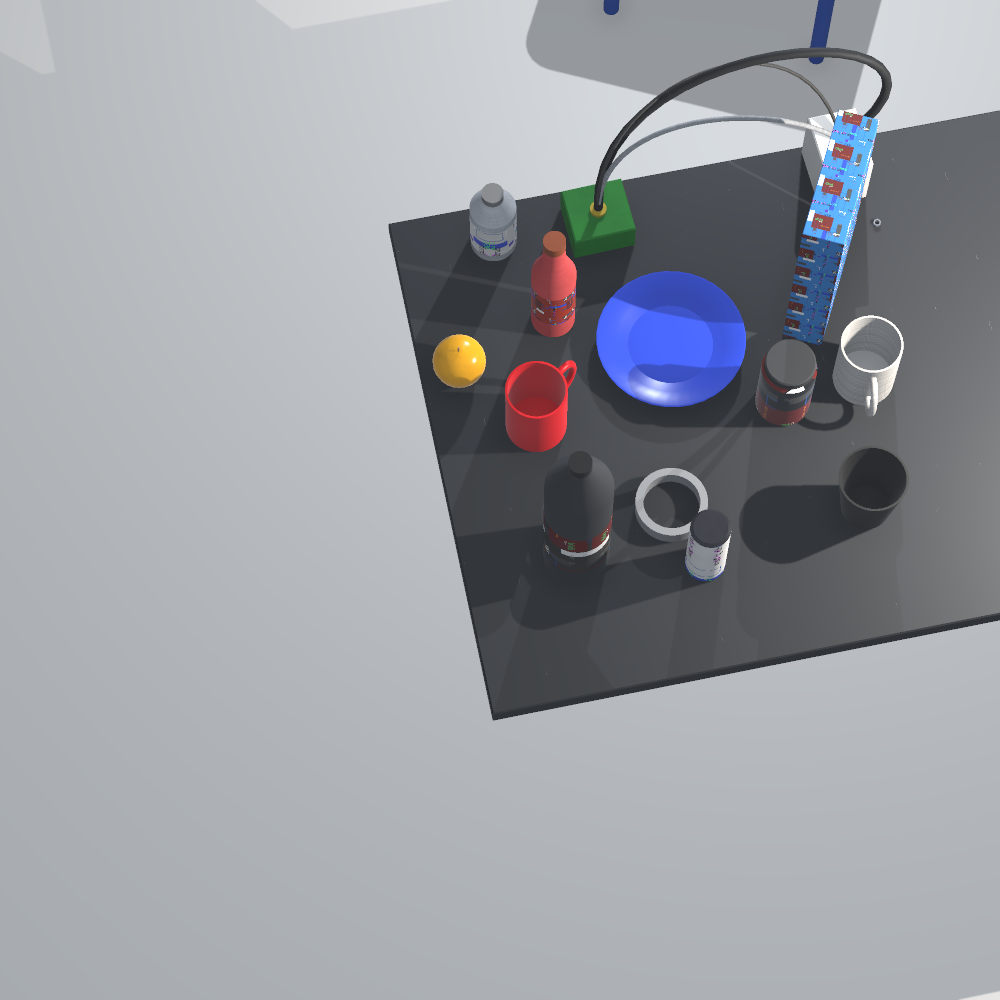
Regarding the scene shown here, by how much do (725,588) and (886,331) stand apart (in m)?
0.408

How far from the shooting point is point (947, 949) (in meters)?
4.593

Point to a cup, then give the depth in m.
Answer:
(871,485), 3.863 m

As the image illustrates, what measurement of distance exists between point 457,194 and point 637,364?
1.242m

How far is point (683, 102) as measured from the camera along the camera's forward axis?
5159 millimetres

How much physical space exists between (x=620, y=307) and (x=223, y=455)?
1.167 m

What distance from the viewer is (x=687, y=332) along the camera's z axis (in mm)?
3951

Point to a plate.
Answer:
[671,339]

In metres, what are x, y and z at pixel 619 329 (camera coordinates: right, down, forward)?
(0.163, -0.232, 3.947)

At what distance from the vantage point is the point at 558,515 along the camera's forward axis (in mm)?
3619

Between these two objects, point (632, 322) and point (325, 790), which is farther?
point (325, 790)

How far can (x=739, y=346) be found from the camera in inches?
154.53

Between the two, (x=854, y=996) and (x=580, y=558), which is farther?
(x=854, y=996)

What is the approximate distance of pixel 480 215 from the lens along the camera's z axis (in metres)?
3.901

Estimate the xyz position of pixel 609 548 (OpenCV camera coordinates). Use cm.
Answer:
(14.4, 6.4, 380.6)

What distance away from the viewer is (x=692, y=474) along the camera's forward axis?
3.852 m

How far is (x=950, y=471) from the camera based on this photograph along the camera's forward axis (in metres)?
3.877

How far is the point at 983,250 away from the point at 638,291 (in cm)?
48.3
